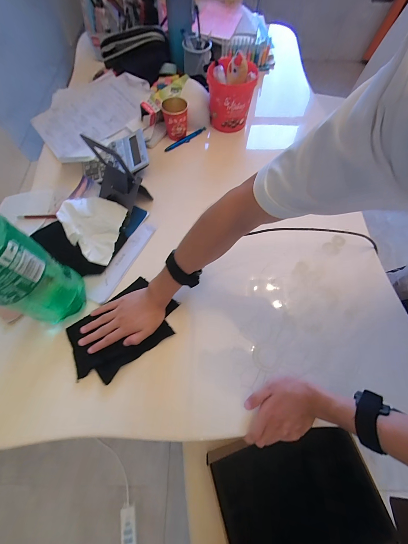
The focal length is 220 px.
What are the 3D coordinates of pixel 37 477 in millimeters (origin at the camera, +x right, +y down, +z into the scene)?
(-689, 852, 932)

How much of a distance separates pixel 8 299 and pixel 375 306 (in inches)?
24.58

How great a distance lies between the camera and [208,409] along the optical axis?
371 millimetres

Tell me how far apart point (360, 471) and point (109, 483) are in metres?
0.93

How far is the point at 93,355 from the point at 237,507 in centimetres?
48.4

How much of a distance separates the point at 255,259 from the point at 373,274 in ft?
0.83

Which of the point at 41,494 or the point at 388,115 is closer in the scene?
the point at 388,115

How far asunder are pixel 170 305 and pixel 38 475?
3.636 feet

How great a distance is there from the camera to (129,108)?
0.67m

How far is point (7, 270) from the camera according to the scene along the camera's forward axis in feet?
0.89

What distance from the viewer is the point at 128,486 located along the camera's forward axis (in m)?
0.89

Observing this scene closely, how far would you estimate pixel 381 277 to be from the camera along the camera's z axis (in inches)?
18.79

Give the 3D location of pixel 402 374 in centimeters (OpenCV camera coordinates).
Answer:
(34.6, 17.9, 39.1)

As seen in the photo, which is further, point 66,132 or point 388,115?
point 66,132

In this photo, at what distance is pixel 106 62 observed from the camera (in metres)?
0.73

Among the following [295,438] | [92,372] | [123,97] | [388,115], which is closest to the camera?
[388,115]

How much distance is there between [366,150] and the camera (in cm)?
16.3

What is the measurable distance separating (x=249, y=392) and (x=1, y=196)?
1.83 meters

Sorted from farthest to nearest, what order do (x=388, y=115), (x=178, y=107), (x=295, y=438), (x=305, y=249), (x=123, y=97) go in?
(x=123, y=97) > (x=178, y=107) > (x=305, y=249) > (x=295, y=438) > (x=388, y=115)

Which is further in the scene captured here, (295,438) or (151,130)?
(151,130)

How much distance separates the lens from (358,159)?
170 mm

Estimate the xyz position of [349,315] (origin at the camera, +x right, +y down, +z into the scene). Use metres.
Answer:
(0.291, 0.086, 0.449)

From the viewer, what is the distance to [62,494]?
36.48 inches
